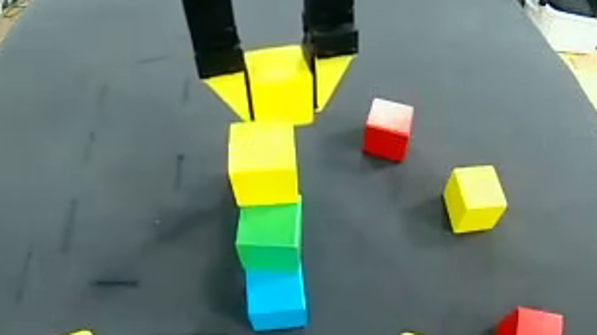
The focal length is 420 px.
For a person standing opposite the camera and facing it, which side of the green cube at pixel 270,229 is the red cube at pixel 389,129 on from their point of view, left or right?
=> left
Starting above the green cube at pixel 270,229, does the gripper need to move left in the image to reach the red cube at pixel 389,129?
=> no
